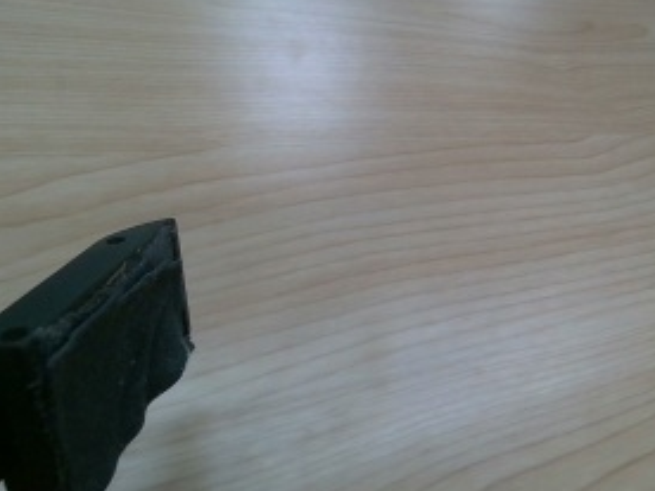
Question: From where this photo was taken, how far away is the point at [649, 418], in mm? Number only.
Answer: 140

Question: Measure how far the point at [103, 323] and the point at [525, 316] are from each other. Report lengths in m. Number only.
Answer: 0.12

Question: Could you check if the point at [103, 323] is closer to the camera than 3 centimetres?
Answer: No.

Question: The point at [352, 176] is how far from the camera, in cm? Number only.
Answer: 18

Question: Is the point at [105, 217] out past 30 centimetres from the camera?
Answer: No.

